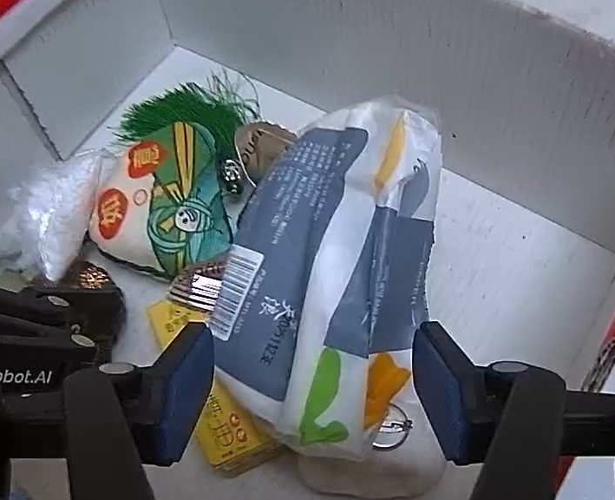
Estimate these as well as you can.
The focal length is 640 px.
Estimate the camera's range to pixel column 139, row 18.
About 0.319 m.

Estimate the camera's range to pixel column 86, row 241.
About 0.292 m.

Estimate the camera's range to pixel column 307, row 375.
About 0.184 m.

